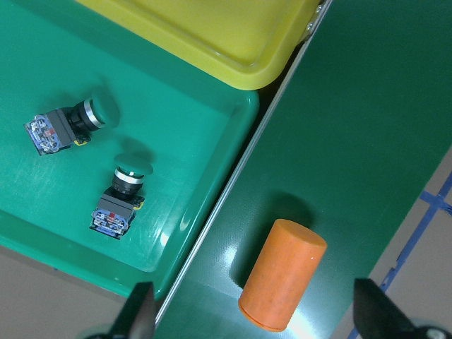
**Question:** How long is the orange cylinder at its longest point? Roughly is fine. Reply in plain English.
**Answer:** Based on the photo, the length of the orange cylinder is estimated at 9 cm.

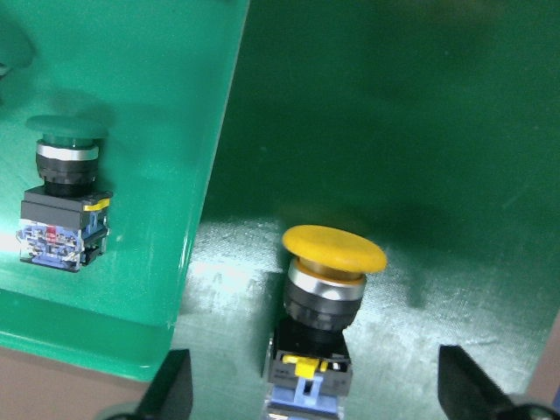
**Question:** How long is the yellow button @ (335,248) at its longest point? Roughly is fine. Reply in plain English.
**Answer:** Based on the photo, the length of the yellow button @ (335,248) is estimated at 4 cm.

